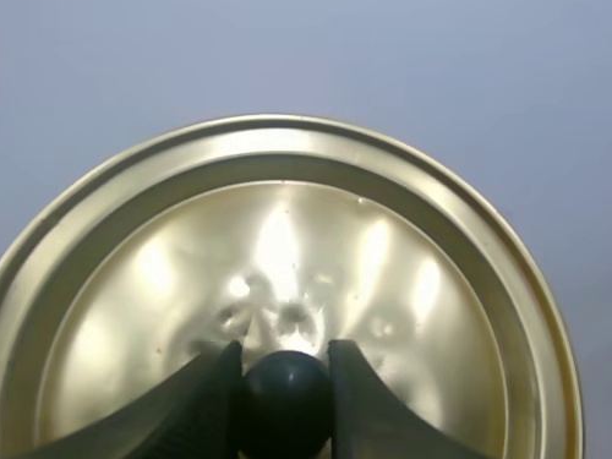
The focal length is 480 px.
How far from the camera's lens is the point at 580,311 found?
0.352 m

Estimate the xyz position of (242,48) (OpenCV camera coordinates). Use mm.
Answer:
(-38, -111, 298)

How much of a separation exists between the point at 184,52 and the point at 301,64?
0.236 ft

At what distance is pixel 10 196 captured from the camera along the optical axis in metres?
0.312

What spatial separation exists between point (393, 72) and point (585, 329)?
248mm

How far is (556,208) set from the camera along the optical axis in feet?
1.086

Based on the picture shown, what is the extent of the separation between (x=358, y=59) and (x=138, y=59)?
0.135m

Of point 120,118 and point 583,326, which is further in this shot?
point 583,326

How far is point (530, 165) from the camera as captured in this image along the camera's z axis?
32.2 cm

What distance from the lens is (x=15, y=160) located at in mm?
307

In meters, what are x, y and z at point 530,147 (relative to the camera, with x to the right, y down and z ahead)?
(0.155, -0.057, 0.319)

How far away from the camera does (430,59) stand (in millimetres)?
303

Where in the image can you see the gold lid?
(304, 244)

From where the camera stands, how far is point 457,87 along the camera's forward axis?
30.8cm

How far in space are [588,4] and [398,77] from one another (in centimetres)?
13.3

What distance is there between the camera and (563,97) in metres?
0.312

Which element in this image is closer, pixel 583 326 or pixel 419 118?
pixel 419 118
